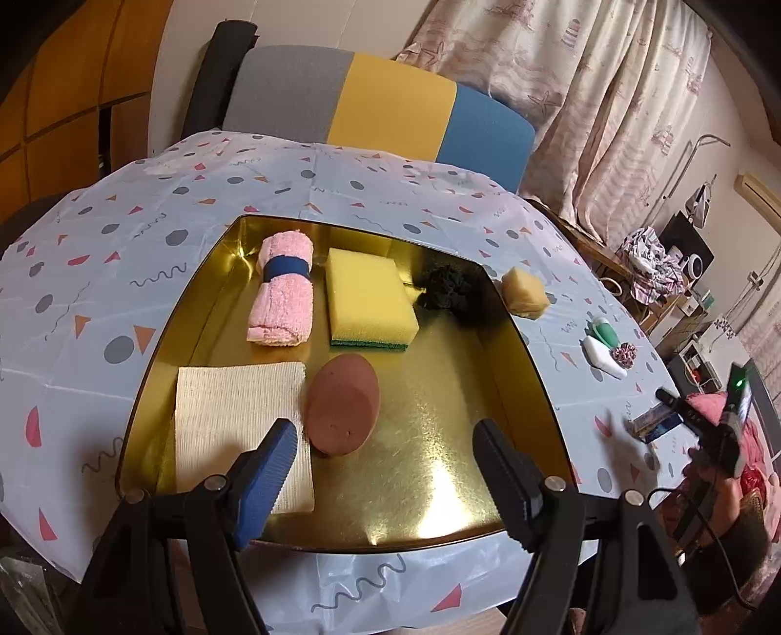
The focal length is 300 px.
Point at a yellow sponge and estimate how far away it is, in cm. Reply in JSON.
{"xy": [370, 309], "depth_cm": 24.2}
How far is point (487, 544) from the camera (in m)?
0.174
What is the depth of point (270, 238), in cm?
26.1
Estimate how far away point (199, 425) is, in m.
0.156
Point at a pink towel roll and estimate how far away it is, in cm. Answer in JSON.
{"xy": [280, 316], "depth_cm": 20.7}
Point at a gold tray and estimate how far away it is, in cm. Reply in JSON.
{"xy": [413, 488], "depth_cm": 18.8}
